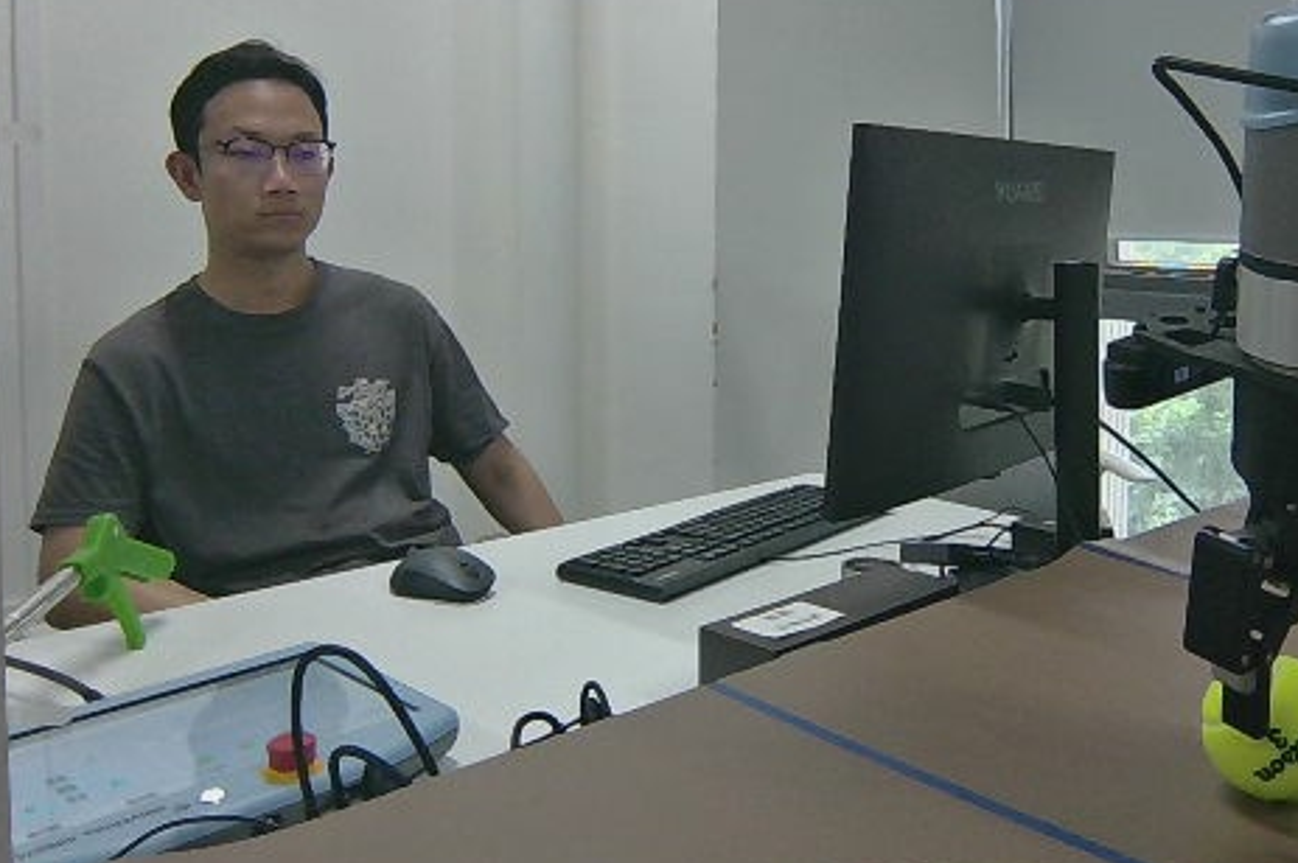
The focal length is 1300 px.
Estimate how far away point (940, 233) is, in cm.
109.8
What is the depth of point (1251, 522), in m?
0.593
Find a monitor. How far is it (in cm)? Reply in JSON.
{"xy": [965, 315], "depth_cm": 115.1}
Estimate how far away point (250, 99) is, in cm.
155.0
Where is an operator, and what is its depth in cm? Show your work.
Pixel: (270, 374)
Endpoints: (46, 476), (397, 282)
Size in pixels = sqrt((397 - 46)^2 + (476 - 282)^2) = 401 px
Actual size ≈ 48.1 cm
Distance from the camera = focal length * actual size / size in pixels = 1300 * 48.1 / 401 = 155.9 cm
